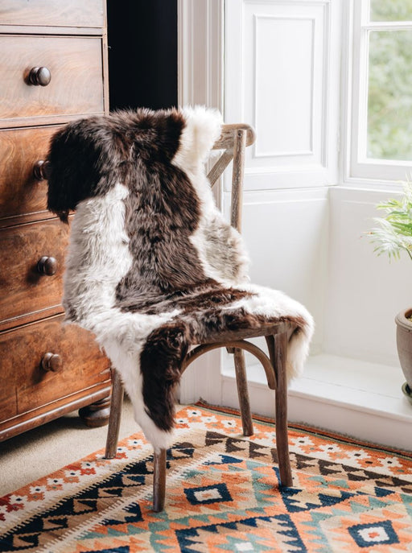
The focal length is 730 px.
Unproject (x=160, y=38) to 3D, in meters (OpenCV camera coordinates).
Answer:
(-0.17, -0.88, 2.70)

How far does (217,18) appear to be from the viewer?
255 centimetres

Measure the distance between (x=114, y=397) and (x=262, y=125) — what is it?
1.17m

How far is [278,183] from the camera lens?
2.80 meters

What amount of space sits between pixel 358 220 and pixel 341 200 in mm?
108

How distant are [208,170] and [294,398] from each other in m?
0.87

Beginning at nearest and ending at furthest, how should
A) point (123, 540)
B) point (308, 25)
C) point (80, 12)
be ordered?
point (123, 540) < point (80, 12) < point (308, 25)

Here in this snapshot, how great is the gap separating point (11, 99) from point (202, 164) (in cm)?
59

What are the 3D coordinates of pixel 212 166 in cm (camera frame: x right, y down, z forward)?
(2, -39, 262)

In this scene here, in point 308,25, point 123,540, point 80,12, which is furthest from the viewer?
point 308,25

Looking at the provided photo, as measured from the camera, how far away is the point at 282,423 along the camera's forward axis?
6.74 ft

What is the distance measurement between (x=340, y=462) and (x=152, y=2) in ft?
5.73

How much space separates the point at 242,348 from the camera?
2.04 meters

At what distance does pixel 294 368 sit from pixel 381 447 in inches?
20.8

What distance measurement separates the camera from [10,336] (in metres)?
2.16

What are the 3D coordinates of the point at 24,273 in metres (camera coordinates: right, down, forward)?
(-0.54, -0.01, 2.17)

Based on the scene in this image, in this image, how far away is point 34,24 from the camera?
2070mm

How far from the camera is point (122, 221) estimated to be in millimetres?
2078

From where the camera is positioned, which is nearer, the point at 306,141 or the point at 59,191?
the point at 59,191

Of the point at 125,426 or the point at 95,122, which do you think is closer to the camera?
the point at 95,122

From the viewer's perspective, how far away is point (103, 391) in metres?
2.51

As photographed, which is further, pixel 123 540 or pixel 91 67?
pixel 91 67

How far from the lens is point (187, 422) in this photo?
8.52 feet
